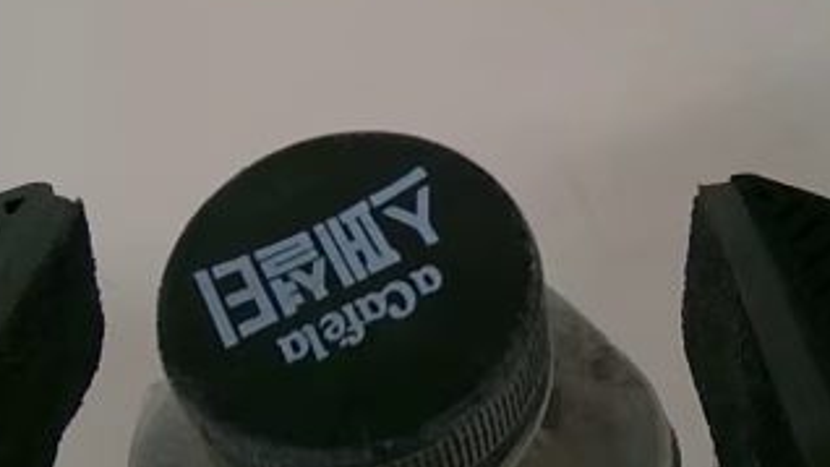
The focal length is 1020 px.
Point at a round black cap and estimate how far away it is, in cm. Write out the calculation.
Position in the image: (351, 301)
Opposite edges: (198, 424), (526, 229)
Span in the image = sqrt((526 - 198)^2 + (424 - 229)^2) = 382 px
Physical span ≈ 3.6 cm
Distance from the camera = focal length * physical span / span in the image = 1020 * 3.6 / 382 = 9.6 cm
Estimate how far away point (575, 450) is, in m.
0.120
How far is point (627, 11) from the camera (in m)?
0.354
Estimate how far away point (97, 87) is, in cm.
35.0
